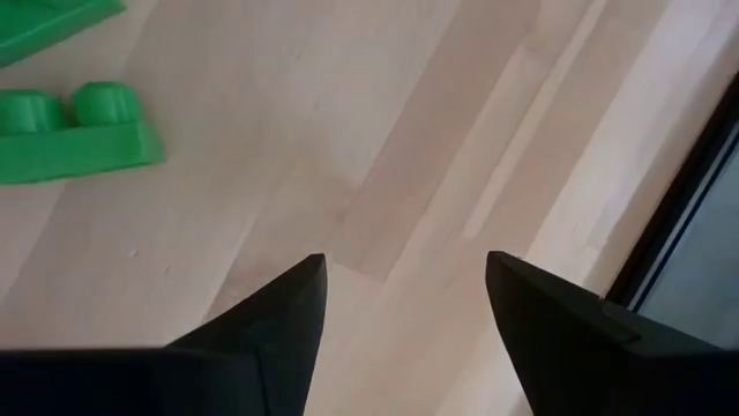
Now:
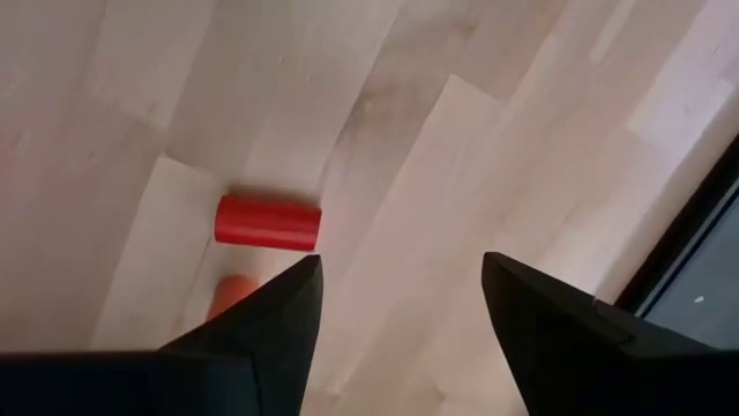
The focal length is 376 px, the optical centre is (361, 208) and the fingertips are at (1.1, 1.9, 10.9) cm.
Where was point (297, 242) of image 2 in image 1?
out of view
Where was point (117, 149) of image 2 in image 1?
out of view
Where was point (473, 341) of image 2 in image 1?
out of view
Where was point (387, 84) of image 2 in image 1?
[259, 262]
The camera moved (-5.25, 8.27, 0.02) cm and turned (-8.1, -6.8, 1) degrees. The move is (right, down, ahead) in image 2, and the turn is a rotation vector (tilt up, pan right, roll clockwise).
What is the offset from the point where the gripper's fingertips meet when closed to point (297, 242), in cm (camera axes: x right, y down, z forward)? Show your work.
Same point in image 1: out of view, so can't triangulate
Estimated depth ~ 23.0 cm
Right of the camera = (x - centre x) * depth / focal length = (297 - 361) * 23.0 / 376 = -3.9 cm
Down from the camera = (y - centre y) * depth / focal length = (242 - 208) * 23.0 / 376 = 2.1 cm
Offset = (right, down, depth) - fingertips = (-3.9, 2.1, 23.0) - (1.1, 1.9, 10.9) = (-5.0, 0.2, 12.1) cm
Between the fingers? no
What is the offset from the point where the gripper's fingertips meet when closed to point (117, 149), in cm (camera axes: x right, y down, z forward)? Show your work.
Same point in image 1: out of view, so can't triangulate
Estimated depth ~ 21.7 cm
Right of the camera = (x - centre x) * depth / focal length = (117 - 361) * 21.7 / 376 = -14.1 cm
Down from the camera = (y - centre y) * depth / focal length = (149 - 208) * 21.7 / 376 = -3.4 cm
Offset = (right, down, depth) - fingertips = (-14.1, -3.4, 21.7) - (1.1, 1.9, 10.9) = (-15.2, -5.3, 10.8) cm
Between the fingers? no
